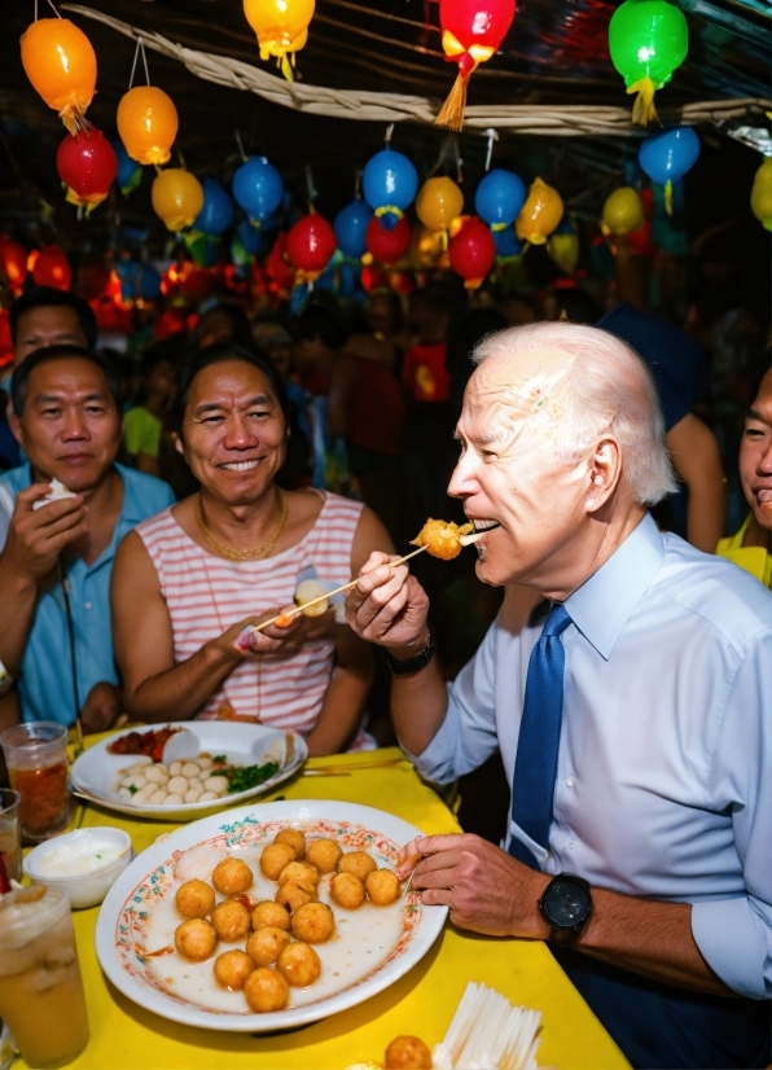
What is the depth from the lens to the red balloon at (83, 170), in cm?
312.5
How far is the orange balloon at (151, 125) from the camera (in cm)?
298.6
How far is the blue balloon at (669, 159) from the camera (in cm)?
354.7
